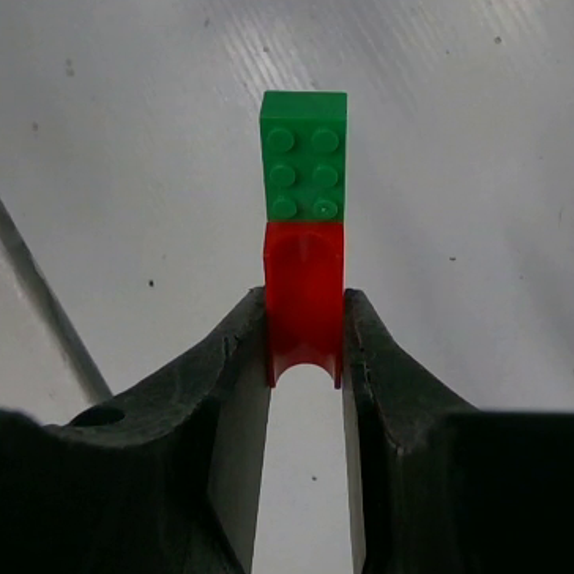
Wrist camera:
how long is the green lego @ x=301, y=122
a. 1.1 centimetres
b. 0.5 centimetres
c. 2.4 centimetres
d. 0.2 centimetres
-> c
The green lego @ x=301, y=122 width?
-> 1.5 centimetres
If you stretched a string from the green lego @ x=301, y=122 straight to the red arched lego @ x=305, y=253, how long would it be?
a. 2.6 centimetres
b. 4.7 centimetres
c. 1.4 centimetres
-> a
